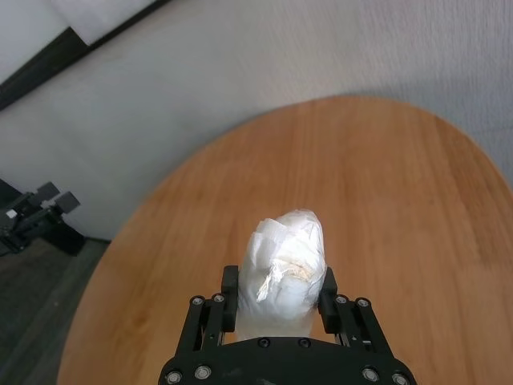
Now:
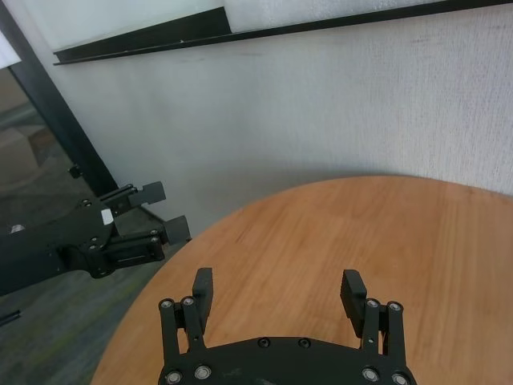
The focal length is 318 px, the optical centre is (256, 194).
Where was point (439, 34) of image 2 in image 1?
out of view
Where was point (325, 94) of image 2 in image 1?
[183, 69]
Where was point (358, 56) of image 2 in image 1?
[186, 28]
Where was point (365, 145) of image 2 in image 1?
[232, 99]
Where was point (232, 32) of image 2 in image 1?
[87, 44]
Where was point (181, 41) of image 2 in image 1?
[54, 69]
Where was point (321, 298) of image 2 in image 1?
[216, 226]
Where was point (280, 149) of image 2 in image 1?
[179, 131]
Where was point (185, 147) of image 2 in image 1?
[109, 164]
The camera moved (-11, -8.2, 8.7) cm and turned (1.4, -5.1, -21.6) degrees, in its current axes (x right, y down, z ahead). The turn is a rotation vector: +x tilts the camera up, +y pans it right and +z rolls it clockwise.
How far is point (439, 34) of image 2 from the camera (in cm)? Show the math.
Same point in image 1: out of view, so can't triangulate
Depth by eye ~ 36.9 cm
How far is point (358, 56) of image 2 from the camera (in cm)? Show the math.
Same point in image 1: (186, 28)
Lens distortion: small
Corrected for the turn = (186, 28) rotated by (-1.4, 5.1, 21.6) degrees = (278, 30)
Parallax in x = 278 - 358 = -80 px
Pixels from centre = 278 - 256 = 22 px
Depth = (focal length * move right - pixels from centre * move ahead) / parallax = (318 * (-11) - 22 * 8.7) / (-80) = (-3498 - 191.4) / (-80) = -3689.4 / (-80) = 46.1 cm
